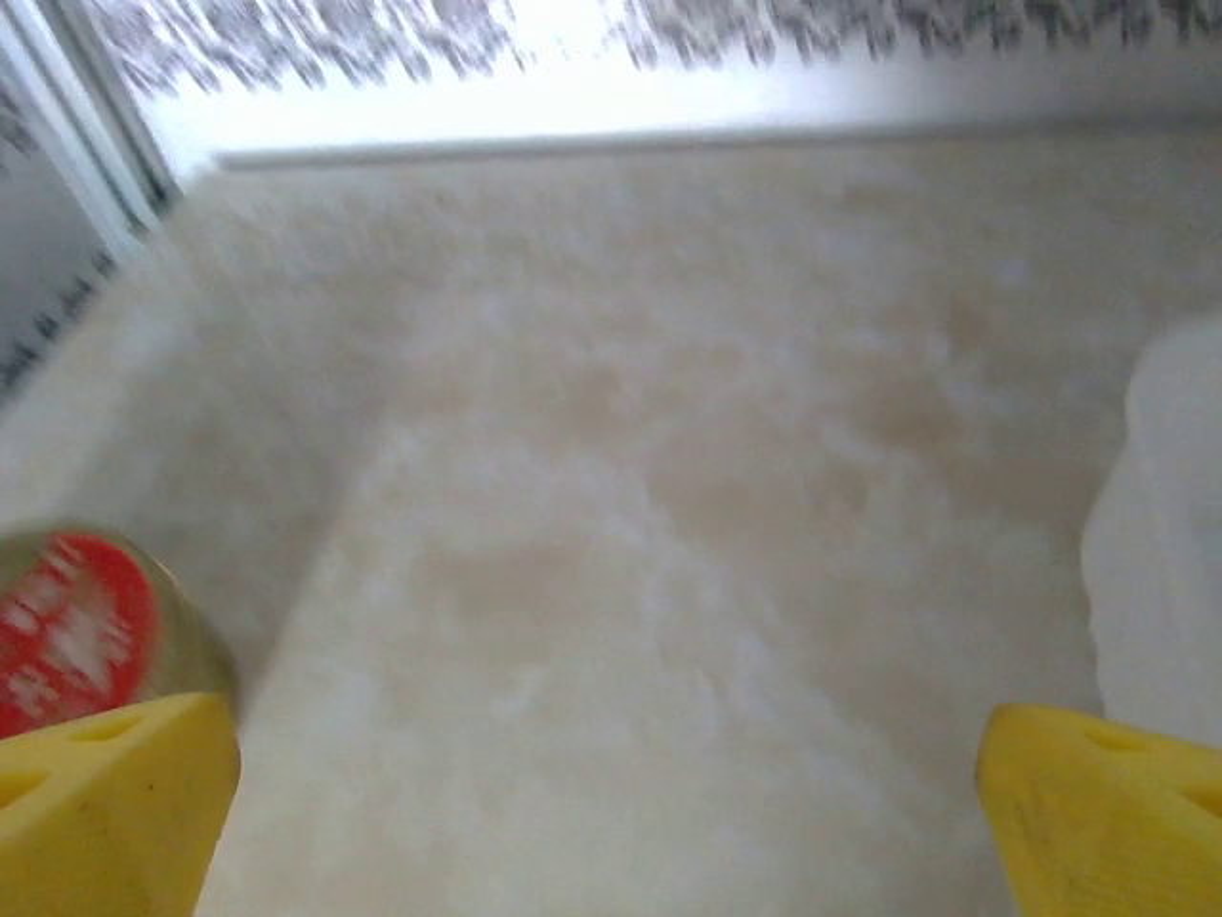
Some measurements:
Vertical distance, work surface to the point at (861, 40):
4.3 cm
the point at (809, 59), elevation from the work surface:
3.5 cm
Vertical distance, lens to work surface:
19.2 cm
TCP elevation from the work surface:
9.9 cm
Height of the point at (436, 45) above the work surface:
5.2 cm
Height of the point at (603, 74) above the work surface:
3.3 cm
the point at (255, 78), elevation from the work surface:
4.2 cm
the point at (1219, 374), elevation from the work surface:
4.5 cm
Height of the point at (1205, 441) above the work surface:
4.1 cm
